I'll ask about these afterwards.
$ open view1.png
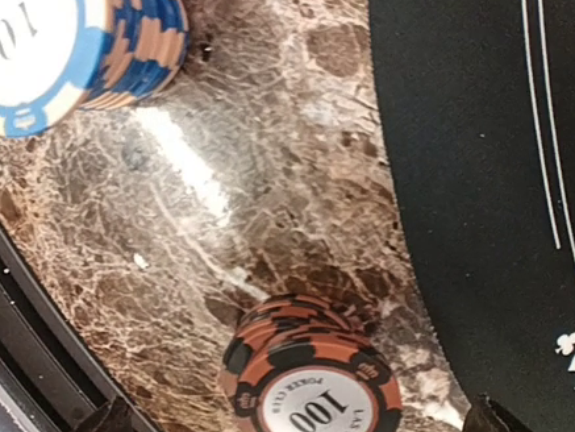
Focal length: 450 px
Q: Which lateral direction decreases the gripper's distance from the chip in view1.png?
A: Left.
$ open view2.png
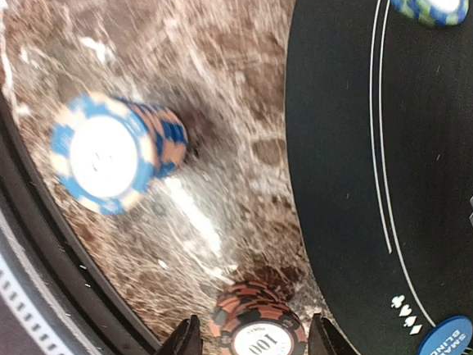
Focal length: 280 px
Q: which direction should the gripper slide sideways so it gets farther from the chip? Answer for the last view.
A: Left.
